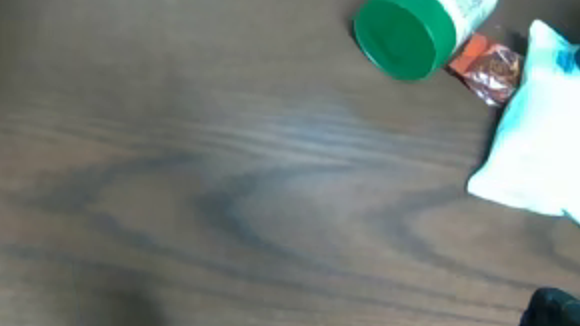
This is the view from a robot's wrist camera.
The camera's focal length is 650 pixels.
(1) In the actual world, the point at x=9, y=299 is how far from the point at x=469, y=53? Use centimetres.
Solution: Looks like 35.3cm.
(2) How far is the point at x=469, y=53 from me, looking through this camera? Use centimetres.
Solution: About 48.7cm from the camera.
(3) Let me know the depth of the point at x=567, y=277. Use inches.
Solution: About 17.4in.
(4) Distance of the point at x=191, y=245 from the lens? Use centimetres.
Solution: The depth is 39.9cm.
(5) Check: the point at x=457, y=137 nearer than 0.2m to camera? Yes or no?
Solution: no
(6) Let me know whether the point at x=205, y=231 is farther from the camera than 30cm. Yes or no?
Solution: yes
